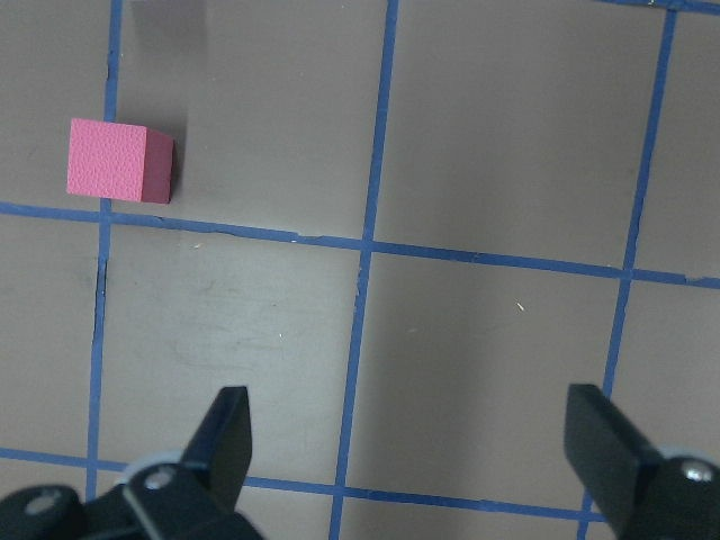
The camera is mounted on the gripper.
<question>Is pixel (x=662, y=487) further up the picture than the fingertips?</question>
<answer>No.</answer>
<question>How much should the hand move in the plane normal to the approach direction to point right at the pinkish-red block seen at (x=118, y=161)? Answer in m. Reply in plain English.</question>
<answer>Shift 0.210 m left and 0.068 m up.</answer>
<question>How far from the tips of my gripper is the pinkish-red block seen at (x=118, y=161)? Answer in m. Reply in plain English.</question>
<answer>roughly 0.341 m</answer>
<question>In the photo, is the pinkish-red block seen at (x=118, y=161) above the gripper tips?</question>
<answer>Yes.</answer>
